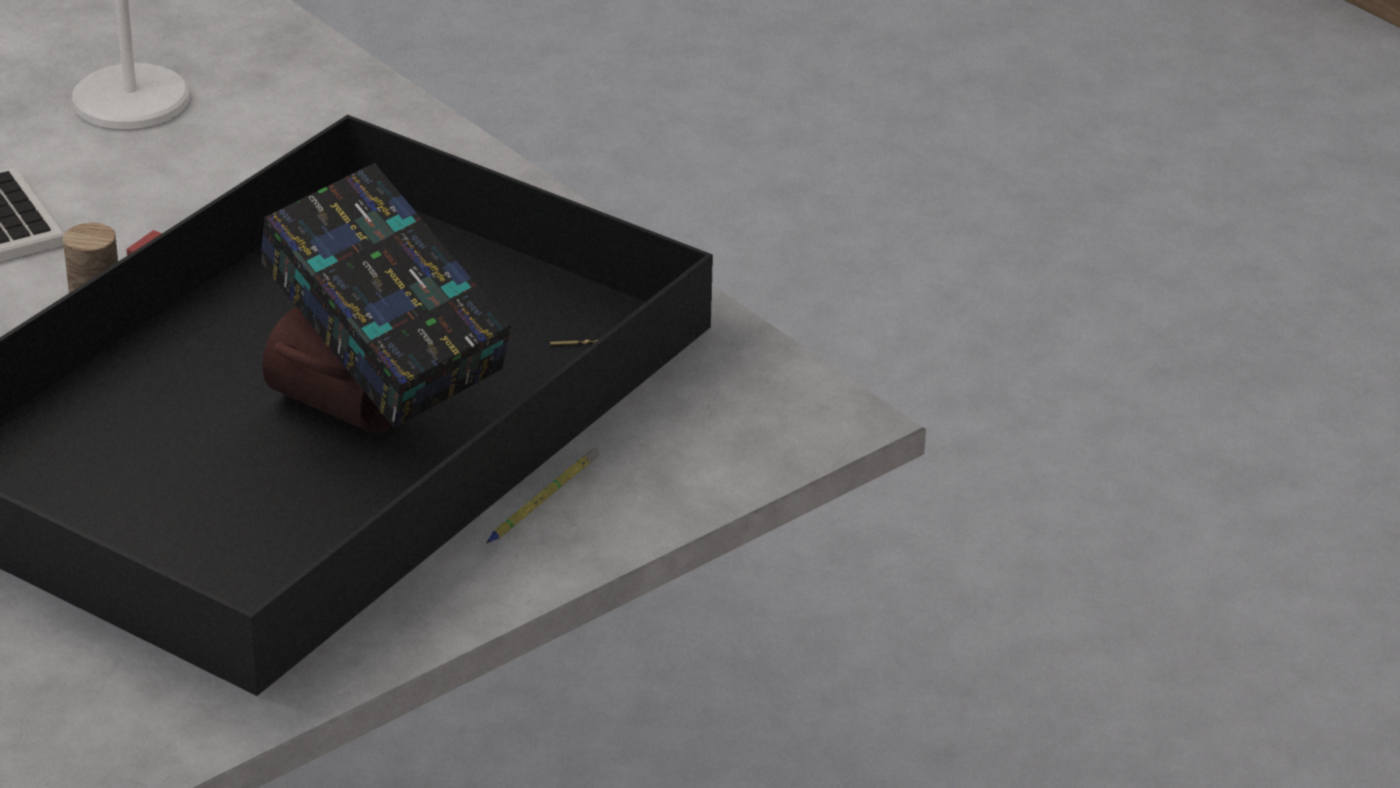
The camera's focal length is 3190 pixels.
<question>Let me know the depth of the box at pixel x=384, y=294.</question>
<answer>2.53 metres</answer>
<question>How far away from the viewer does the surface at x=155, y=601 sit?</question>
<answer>2.36 metres</answer>
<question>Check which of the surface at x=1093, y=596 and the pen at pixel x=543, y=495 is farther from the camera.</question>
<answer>the surface at x=1093, y=596</answer>
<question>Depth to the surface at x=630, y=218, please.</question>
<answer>4.12 metres</answer>
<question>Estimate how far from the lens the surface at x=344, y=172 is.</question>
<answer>2.91 metres</answer>
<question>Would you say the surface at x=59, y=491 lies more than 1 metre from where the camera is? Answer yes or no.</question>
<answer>yes</answer>
